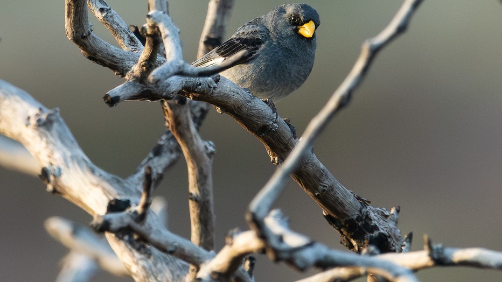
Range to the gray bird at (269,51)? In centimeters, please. 63.3 cm
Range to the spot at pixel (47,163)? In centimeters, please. 50.8 cm
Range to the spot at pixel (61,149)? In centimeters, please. 51.1 cm
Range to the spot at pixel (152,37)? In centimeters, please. 40.9 cm
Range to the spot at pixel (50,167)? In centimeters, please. 50.3 cm
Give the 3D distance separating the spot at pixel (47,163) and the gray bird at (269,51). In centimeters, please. 18.0 cm
